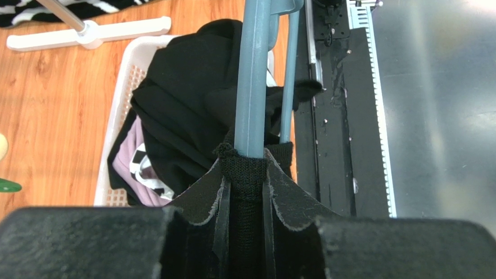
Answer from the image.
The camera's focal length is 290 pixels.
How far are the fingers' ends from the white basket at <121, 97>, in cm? 41.4 cm
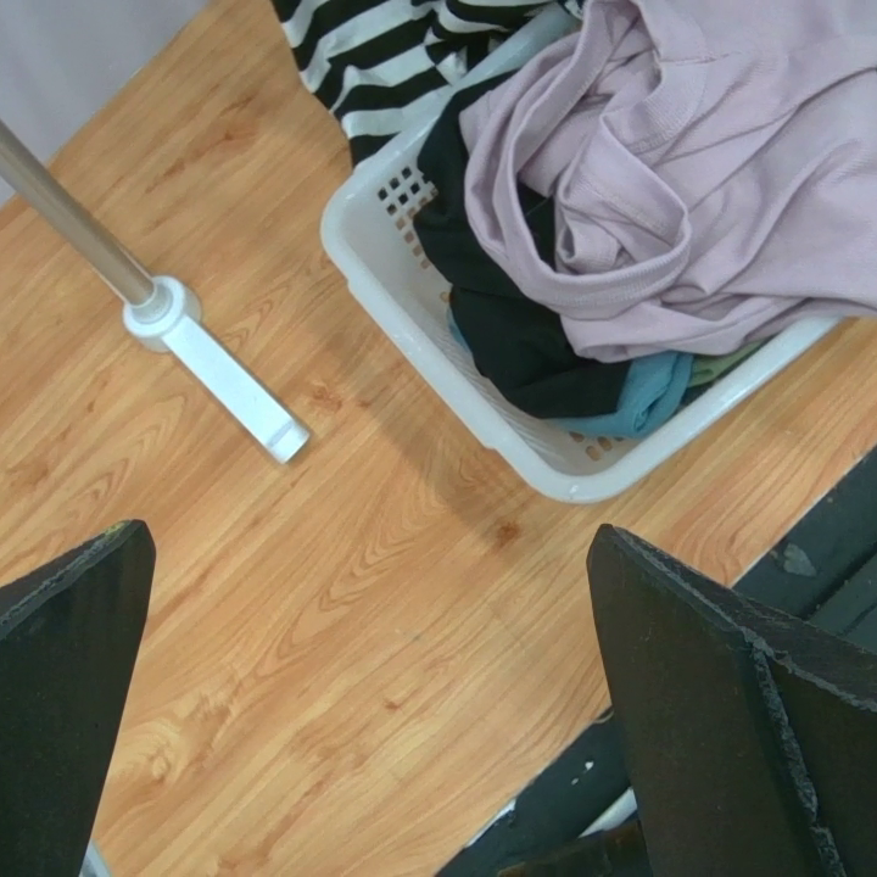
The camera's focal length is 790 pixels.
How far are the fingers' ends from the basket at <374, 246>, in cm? 39.7 cm
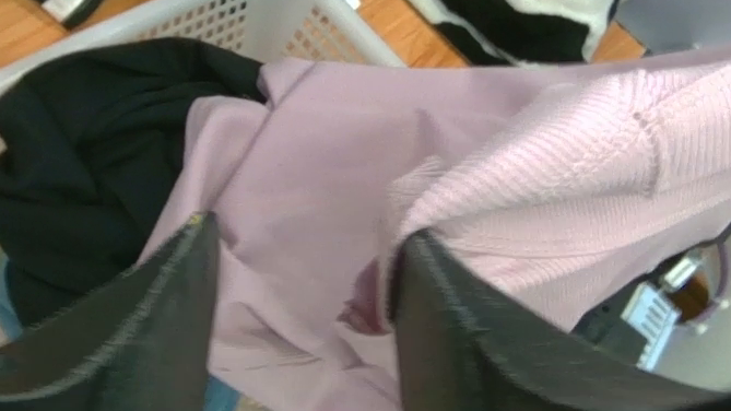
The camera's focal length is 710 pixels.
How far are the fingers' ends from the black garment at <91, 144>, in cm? 29.9 cm
